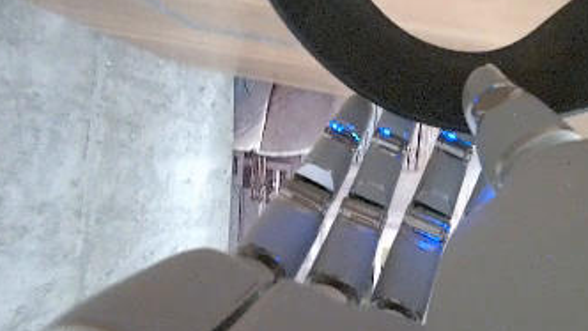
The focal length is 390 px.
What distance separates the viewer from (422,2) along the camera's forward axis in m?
0.279

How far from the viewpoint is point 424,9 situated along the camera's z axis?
0.953 ft

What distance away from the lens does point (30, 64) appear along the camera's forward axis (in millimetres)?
605

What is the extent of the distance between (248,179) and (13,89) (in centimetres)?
30.3

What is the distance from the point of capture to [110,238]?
67.6cm

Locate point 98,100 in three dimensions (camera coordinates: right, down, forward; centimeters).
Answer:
(-25.7, -7.8, 66.5)

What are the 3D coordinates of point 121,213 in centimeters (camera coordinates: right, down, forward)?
(-24.5, 7.2, 68.7)

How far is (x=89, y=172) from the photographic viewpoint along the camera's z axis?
0.659 meters

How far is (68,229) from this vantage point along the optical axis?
645mm

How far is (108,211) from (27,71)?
0.186 meters

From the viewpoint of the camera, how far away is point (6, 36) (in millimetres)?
581

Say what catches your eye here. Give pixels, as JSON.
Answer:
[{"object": "belt", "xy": [544, 38]}]

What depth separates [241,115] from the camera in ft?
2.482
